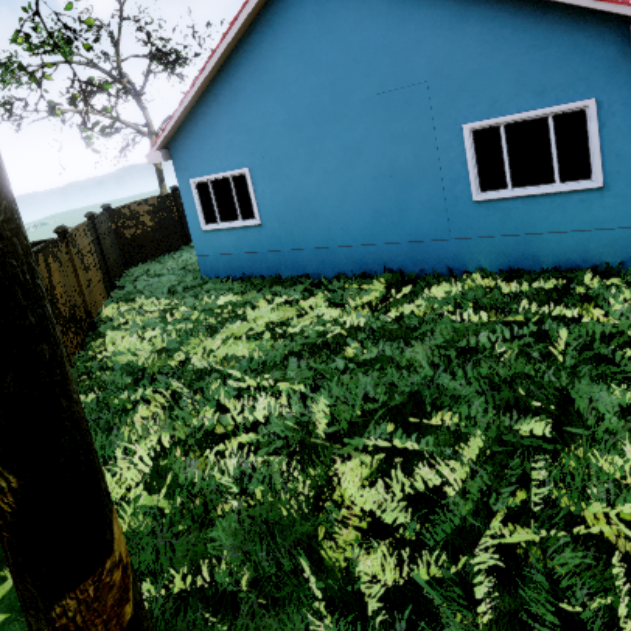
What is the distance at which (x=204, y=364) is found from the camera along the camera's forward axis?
7.96m

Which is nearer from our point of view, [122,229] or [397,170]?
[397,170]

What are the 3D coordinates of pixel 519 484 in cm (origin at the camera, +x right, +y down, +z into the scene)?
(182, 148, 498)

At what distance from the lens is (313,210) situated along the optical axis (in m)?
11.1

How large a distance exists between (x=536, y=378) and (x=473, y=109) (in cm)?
506

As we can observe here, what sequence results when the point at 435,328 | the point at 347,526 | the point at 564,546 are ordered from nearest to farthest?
1. the point at 564,546
2. the point at 347,526
3. the point at 435,328

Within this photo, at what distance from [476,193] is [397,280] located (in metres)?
2.43

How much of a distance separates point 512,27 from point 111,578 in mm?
9013

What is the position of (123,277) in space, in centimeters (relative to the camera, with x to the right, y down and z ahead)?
(-642, -130, 1603)

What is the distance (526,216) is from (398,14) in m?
4.29

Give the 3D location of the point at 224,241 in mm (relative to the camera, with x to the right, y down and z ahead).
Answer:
(-2419, -1978, 12785)

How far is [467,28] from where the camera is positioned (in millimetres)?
8127

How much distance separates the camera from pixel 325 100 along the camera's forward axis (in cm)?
984

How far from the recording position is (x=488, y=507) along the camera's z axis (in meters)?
4.91

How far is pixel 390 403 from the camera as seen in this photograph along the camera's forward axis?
6.03 meters

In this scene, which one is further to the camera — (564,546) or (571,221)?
(571,221)

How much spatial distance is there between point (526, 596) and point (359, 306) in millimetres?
6165

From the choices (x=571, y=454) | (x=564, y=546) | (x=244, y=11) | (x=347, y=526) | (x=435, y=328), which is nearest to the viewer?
(x=564, y=546)

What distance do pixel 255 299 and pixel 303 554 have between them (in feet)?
23.7

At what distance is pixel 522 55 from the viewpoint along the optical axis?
26.0 feet

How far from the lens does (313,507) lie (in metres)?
4.79

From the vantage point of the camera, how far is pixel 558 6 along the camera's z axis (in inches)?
293

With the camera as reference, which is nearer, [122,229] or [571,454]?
[571,454]
